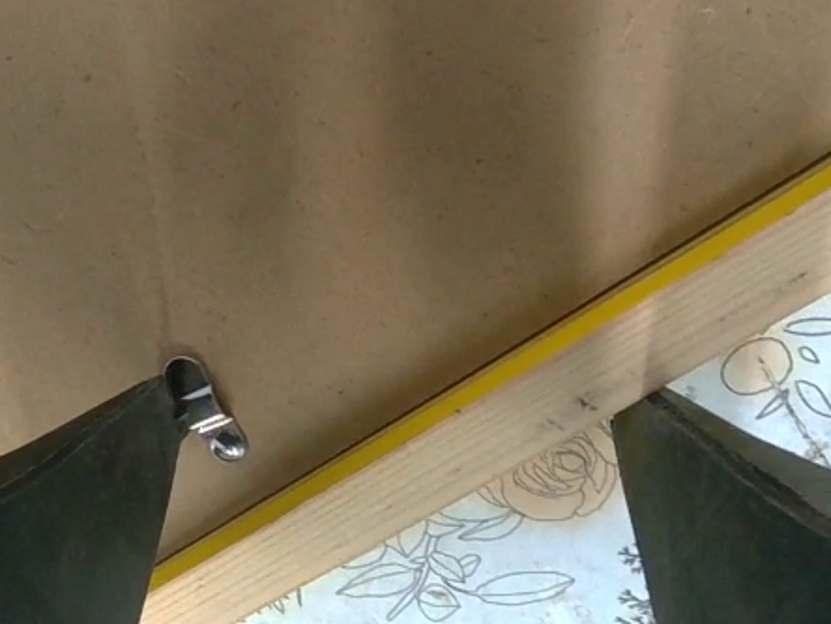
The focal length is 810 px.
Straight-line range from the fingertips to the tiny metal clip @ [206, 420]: 36mm.
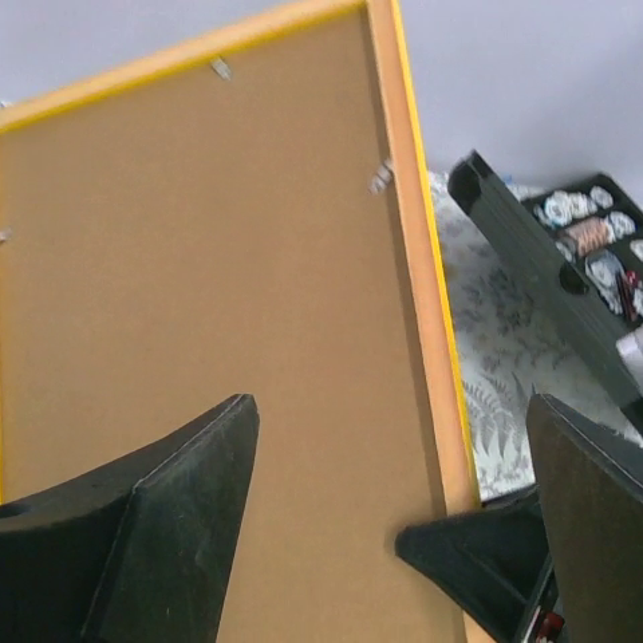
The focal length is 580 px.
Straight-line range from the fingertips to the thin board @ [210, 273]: 231mm.
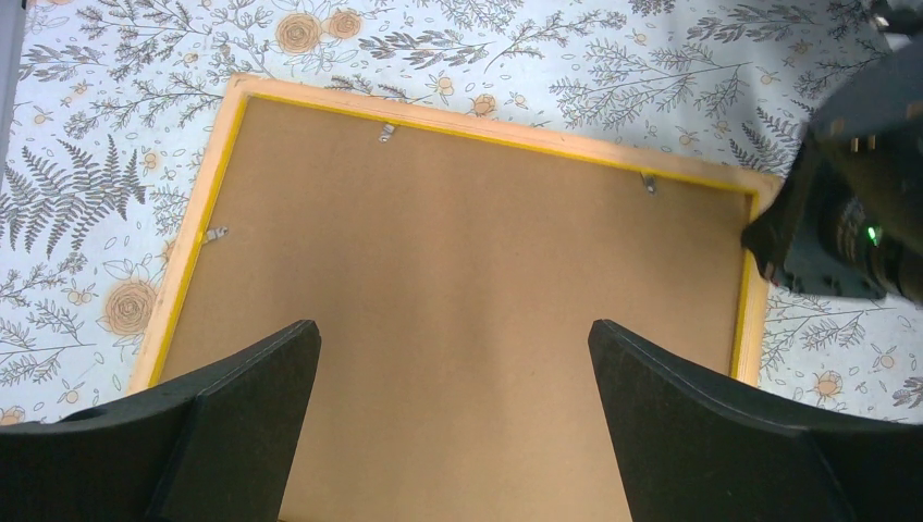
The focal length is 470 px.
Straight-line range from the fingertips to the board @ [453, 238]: 219mm.
